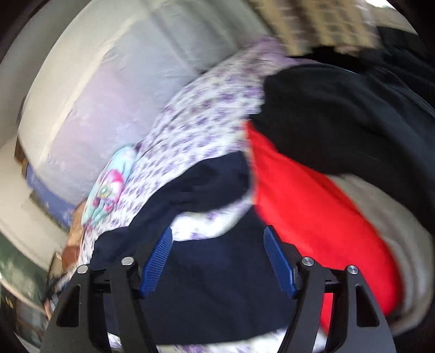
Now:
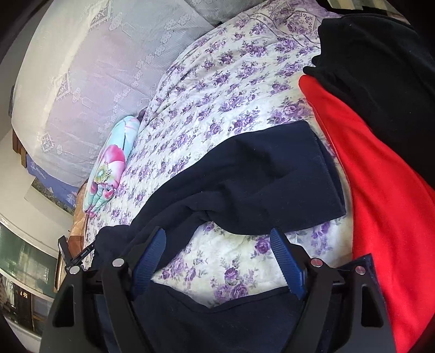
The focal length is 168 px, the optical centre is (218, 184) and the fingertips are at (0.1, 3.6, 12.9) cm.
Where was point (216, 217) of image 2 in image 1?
[187, 206]
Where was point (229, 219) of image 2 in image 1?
[196, 209]
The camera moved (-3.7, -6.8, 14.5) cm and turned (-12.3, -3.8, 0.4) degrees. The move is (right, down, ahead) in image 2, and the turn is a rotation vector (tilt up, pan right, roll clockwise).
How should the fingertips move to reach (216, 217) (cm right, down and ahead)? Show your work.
In image 1: (187, 206)
Lens distortion: small
Corrected for the turn = (187, 206) rotated by (12.3, 3.8, -0.4) degrees = (199, 170)
Shift in y = 170 - 217 = -47 px
Pixels from centre = 170 - 184 = -14 px
Depth = (focal length * move down - pixels from centre * move ahead) / shift = (168 * (-6.8) - (-14) * 14.5) / (-47) = (-1142.4 - (-203)) / (-47) = -939.4 / (-47) = 20.0 cm
Right of the camera = (x - centre x) * depth / focal length = (216 - 218) * 20.0 / 168 = -0.2 cm
Down from the camera = (y - centre y) * depth / focal length = (217 - 184) * 20.0 / 168 = 3.9 cm
Offset = (right, down, depth) - fingertips = (-0.2, 3.9, 20.0) - (0.1, 3.6, 12.9) = (-0.3, 0.3, 7.1) cm
Between the fingers? no
